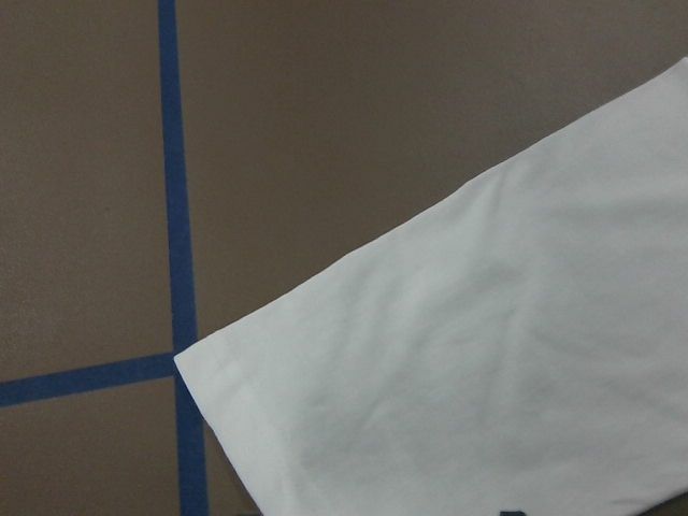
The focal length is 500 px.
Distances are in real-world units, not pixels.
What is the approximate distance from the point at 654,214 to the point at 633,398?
88mm

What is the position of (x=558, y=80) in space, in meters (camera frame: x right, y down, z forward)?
(0.113, -0.096, 0.264)

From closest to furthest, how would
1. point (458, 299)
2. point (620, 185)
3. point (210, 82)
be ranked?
point (458, 299)
point (620, 185)
point (210, 82)

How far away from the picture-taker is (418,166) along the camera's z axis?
24.0 cm

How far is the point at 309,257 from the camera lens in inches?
8.62

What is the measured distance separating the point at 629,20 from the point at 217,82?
234 millimetres

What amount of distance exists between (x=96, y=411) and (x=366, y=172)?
0.15 meters

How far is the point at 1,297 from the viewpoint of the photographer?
0.687ft

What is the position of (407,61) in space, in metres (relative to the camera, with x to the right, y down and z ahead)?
(0.034, -0.107, 0.268)

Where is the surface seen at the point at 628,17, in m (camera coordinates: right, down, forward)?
(0.162, -0.139, 0.285)

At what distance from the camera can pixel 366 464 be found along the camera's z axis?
0.18m

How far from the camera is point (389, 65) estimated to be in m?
0.27

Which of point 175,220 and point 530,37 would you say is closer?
point 175,220

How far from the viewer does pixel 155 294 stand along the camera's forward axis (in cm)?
21.1

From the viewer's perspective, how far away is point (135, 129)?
0.809 ft

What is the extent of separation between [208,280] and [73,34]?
171 millimetres

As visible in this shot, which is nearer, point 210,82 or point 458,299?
point 458,299

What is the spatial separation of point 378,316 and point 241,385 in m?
0.06

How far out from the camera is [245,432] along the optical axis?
18.7 cm

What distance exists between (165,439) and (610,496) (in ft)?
0.54

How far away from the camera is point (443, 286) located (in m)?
0.21

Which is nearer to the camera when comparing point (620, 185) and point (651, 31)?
point (620, 185)

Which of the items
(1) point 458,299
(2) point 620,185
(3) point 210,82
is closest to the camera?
(1) point 458,299
